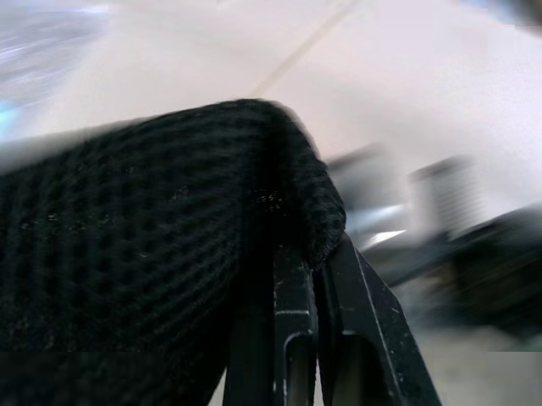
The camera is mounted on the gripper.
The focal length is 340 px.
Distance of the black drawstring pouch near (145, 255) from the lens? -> Roughly 6.1 centimeters
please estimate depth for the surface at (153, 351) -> Roughly 6.3 centimeters
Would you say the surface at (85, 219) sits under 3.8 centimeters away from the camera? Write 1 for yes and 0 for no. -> 0
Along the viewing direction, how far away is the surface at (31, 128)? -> Roughly 23.5 centimeters
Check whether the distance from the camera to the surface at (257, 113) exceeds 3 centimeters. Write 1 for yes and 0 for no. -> 1
